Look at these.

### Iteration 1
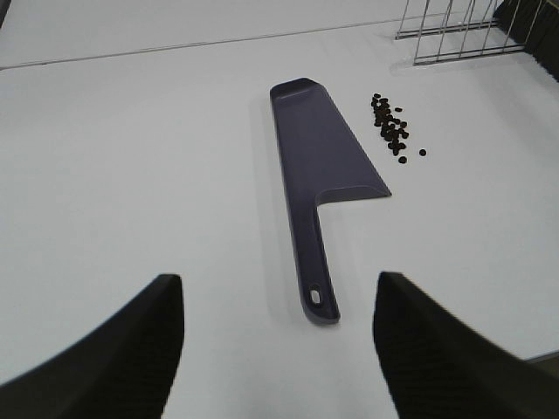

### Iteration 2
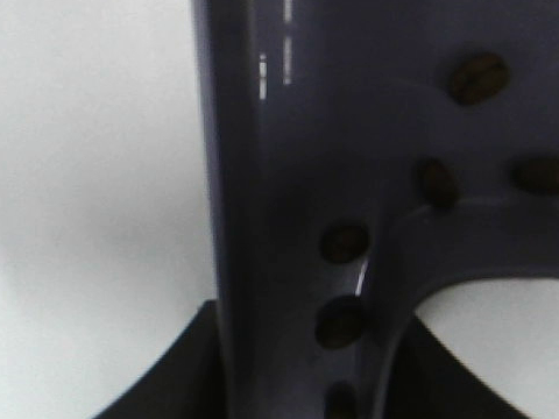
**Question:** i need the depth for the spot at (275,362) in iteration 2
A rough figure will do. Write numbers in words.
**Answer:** five inches

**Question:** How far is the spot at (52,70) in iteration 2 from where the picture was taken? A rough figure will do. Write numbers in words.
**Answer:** four inches

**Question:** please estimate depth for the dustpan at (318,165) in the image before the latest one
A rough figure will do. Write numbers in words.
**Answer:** nineteen inches

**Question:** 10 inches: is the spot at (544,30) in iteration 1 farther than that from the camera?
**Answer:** yep

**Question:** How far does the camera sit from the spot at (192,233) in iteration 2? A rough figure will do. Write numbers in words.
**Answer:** four inches

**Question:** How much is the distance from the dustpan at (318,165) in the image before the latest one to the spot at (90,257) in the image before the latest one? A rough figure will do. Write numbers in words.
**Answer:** ten inches

